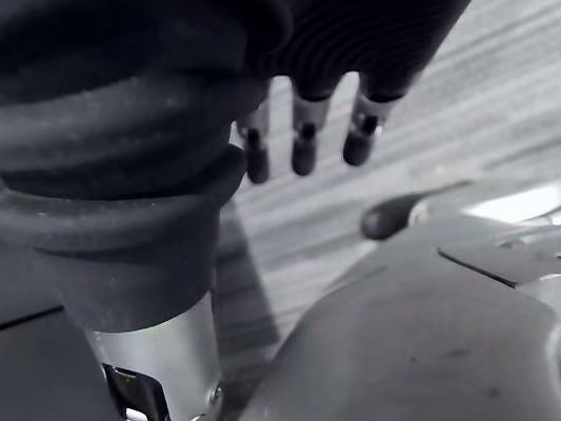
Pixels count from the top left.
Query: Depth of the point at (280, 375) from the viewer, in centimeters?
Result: 10.8 cm
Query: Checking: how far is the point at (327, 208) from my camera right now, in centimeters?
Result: 58.2 cm
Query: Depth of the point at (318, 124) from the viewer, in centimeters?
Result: 15.8 cm
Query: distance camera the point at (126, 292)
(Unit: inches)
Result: 2.5 in
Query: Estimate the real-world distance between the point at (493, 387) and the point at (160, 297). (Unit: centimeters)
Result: 6.4 cm
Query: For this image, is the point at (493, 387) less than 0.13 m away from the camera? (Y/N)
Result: Y
